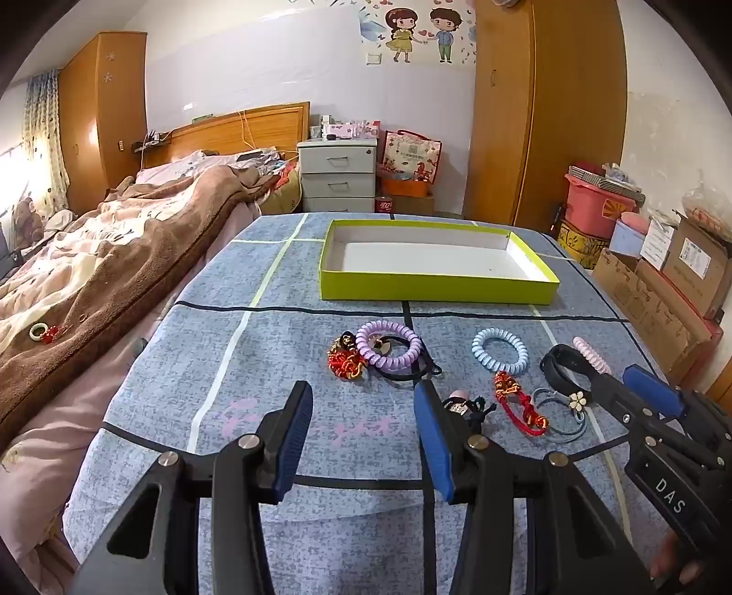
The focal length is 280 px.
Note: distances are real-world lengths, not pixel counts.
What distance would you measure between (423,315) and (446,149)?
175.4cm

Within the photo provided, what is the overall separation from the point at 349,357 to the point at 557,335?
22.1 centimetres

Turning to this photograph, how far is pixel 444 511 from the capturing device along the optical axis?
128 millimetres

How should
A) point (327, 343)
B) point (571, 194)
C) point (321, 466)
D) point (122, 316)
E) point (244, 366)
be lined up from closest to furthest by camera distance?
point (321, 466), point (244, 366), point (327, 343), point (122, 316), point (571, 194)

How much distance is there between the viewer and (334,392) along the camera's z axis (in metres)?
0.200

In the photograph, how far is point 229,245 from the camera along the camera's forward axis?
15.43 inches

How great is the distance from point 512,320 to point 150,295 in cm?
61.1

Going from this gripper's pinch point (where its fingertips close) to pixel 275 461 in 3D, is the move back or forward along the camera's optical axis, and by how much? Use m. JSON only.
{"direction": "back", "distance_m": 0.062}

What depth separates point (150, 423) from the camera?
6.19 inches

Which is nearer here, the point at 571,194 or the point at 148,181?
the point at 571,194

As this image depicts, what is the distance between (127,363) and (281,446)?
48.4 cm

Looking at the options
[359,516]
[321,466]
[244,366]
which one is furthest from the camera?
[244,366]

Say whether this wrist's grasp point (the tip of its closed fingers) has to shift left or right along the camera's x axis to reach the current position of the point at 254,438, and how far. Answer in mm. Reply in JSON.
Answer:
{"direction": "left", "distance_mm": 32}

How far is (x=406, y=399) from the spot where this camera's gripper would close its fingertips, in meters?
0.075

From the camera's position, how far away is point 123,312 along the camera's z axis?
38.1 cm

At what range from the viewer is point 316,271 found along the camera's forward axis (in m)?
0.334

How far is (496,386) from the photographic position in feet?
0.646

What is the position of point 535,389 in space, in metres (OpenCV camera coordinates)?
(0.145, 0.062, 0.196)

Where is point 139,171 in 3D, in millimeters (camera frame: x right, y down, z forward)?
(-1765, -1141, 1487)

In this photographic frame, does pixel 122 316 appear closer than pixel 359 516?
No

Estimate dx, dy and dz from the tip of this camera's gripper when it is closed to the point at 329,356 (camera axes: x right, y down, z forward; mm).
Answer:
(-26, -1, 95)

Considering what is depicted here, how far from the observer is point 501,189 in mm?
1102

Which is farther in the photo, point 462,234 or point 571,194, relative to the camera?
point 571,194

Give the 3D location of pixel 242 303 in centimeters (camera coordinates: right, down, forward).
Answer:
(-12.6, -1.2, 27.9)

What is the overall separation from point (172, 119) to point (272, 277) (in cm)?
228.5

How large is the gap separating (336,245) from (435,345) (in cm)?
21.7

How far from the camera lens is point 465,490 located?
62 millimetres
